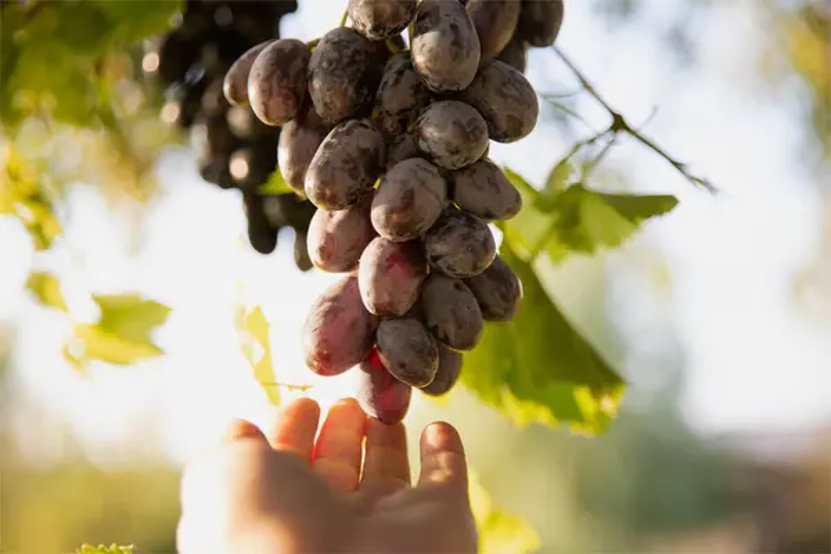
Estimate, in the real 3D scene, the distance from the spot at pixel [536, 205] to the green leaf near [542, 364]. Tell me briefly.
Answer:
Roughly 6.3 cm.
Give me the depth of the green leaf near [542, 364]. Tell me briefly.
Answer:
Approximately 44.1 cm.
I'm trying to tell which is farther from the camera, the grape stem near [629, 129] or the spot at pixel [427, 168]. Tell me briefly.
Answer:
I think the grape stem near [629, 129].
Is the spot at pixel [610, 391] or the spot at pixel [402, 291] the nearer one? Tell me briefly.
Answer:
It's the spot at pixel [402, 291].
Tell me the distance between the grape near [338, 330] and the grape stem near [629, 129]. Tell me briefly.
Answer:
It's about 12.2 cm.
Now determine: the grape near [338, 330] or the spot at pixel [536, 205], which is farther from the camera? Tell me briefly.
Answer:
the spot at pixel [536, 205]
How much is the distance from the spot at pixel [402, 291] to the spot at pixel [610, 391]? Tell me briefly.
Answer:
~16.8 cm
